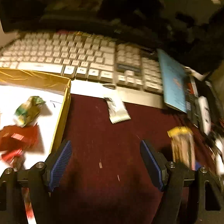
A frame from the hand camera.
Q: How far from the surface at (147, 55) is the gold-rimmed box at pixel (62, 118) in cm?
A: 26
Q: How far from the surface at (178, 169) is the surface at (51, 32) in cm?
A: 35
Q: How far from the surface at (130, 157) is the surface at (60, 133) in cm?
A: 11
Q: How far from the surface at (94, 185) is the surface at (79, 178) in cm?
A: 2
Q: Tell me the distance between the camera and the gold-rimmed box at pixel (62, 118). (in cm)
A: 15
Q: From this vantage point, how far off is the surface at (130, 157) in cm?
A: 17
Q: distance from camera to the surface at (51, 32) in cm?
A: 22
